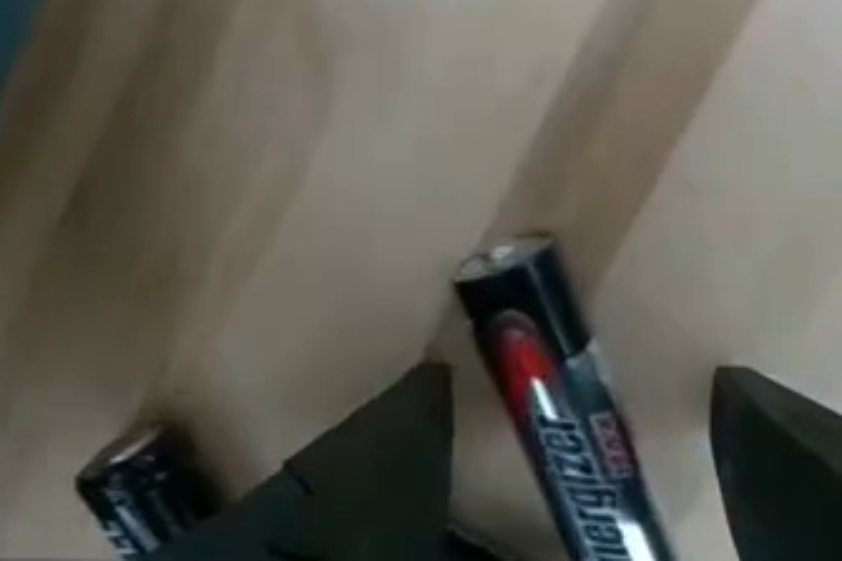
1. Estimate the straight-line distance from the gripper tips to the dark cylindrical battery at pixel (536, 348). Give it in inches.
0.5 inches
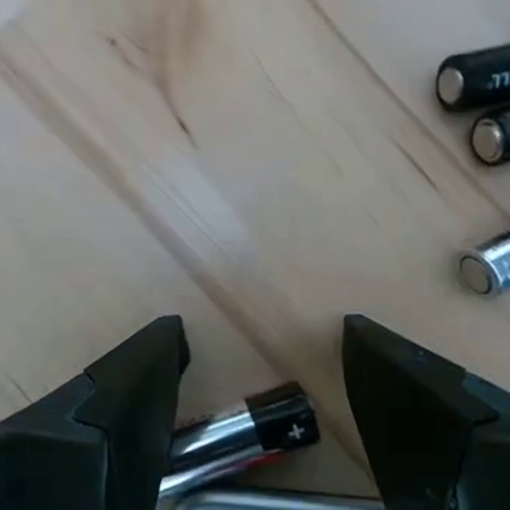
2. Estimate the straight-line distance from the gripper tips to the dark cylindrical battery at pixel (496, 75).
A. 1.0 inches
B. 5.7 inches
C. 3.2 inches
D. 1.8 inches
C
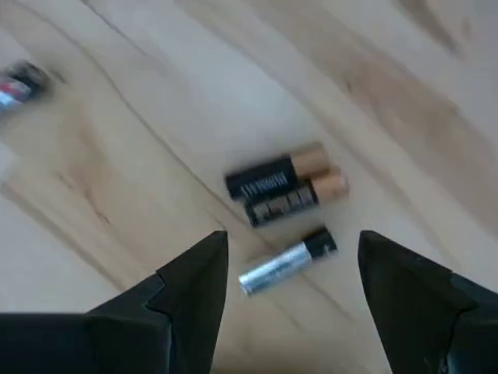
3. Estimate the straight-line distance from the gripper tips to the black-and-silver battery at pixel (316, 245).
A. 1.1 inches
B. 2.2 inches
B
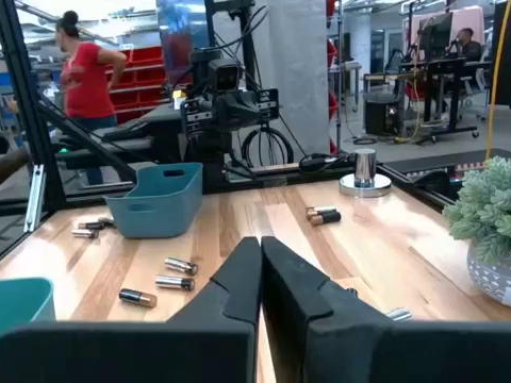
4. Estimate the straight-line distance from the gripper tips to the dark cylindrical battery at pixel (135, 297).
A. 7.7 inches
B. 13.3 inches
B
